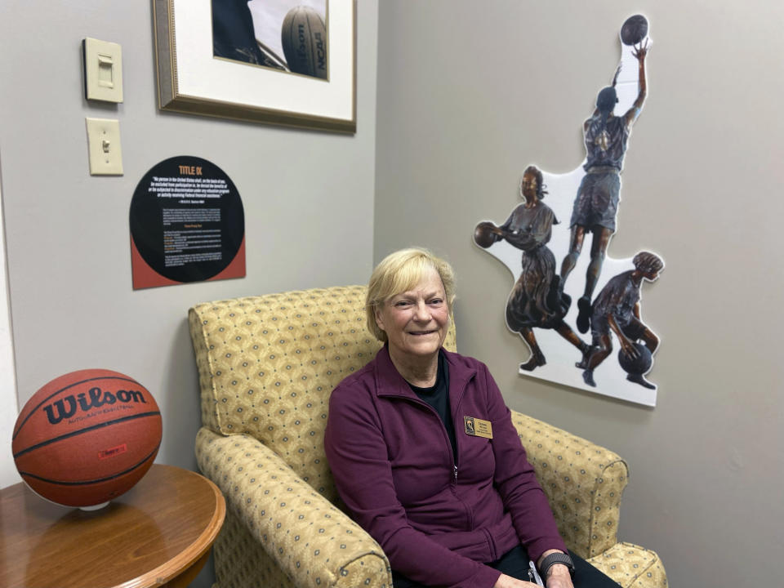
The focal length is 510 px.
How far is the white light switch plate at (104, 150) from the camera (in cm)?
136.4
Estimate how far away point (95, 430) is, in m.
0.999
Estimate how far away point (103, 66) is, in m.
1.328
